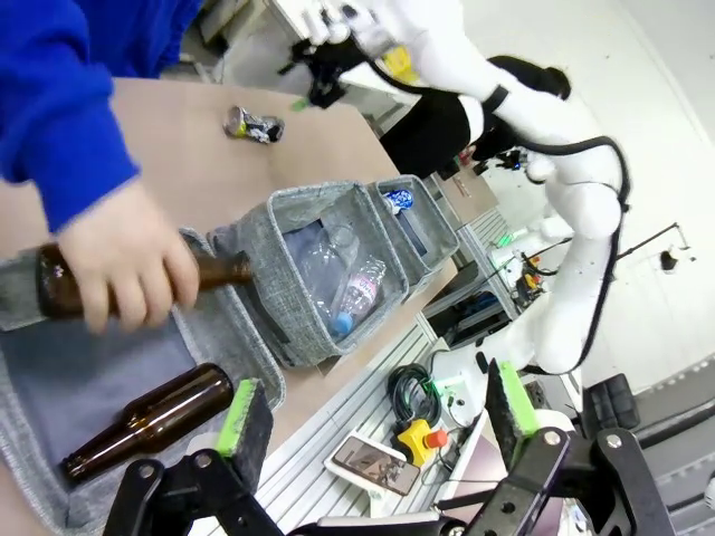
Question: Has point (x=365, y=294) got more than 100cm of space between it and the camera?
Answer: no

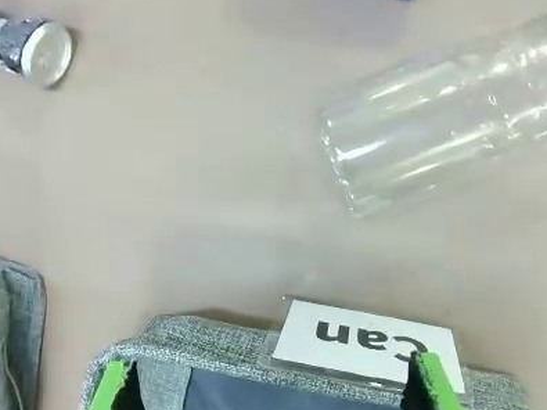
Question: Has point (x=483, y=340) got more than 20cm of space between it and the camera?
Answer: yes

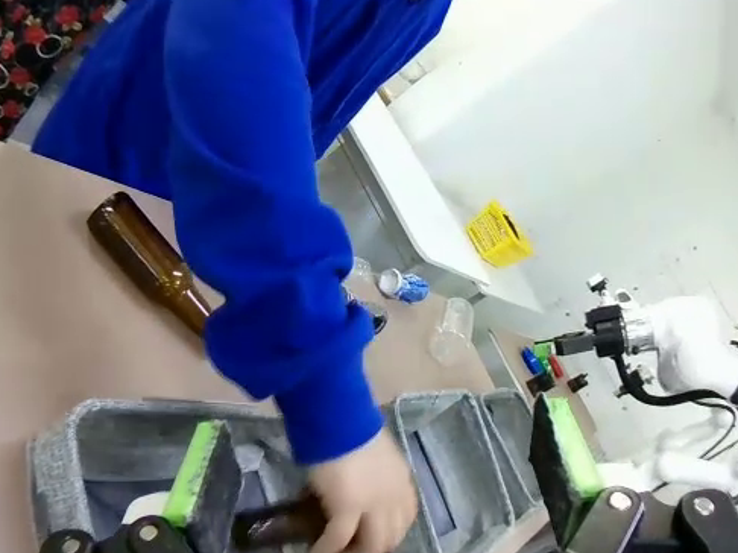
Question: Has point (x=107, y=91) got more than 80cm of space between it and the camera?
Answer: no

